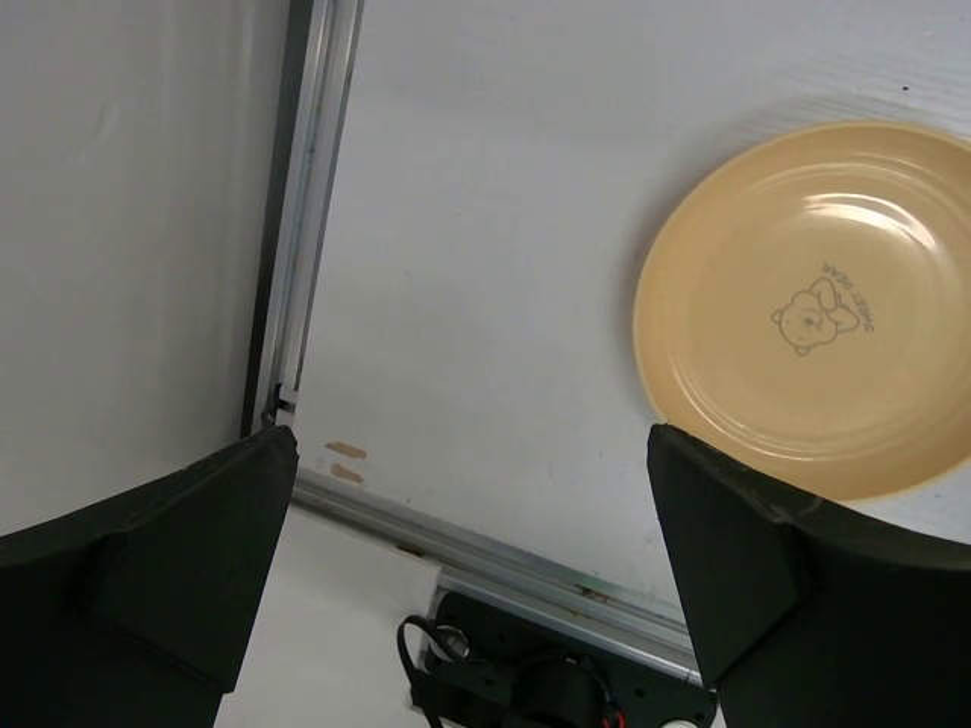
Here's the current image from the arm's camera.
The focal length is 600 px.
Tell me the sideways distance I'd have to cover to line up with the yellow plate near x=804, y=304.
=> right: 17.8 centimetres
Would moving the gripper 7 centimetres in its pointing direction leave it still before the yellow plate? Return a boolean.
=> true
